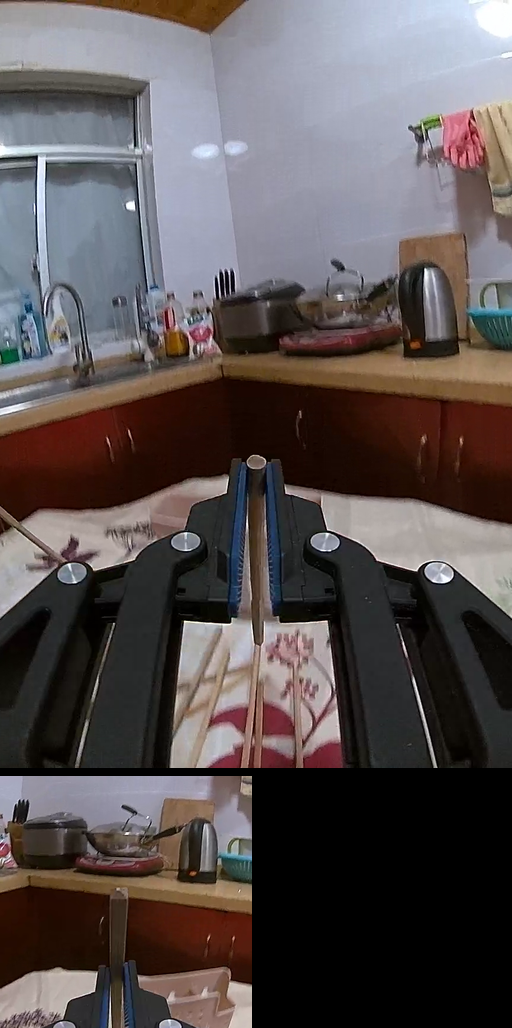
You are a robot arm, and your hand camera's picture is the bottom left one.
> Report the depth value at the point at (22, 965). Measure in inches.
41.4 in
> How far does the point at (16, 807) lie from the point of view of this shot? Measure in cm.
128.4 cm
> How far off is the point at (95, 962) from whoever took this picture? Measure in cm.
100.3 cm
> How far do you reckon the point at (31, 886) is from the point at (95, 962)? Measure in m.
0.382 m
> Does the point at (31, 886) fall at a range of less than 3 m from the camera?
yes
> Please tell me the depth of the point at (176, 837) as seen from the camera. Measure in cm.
129.9 cm
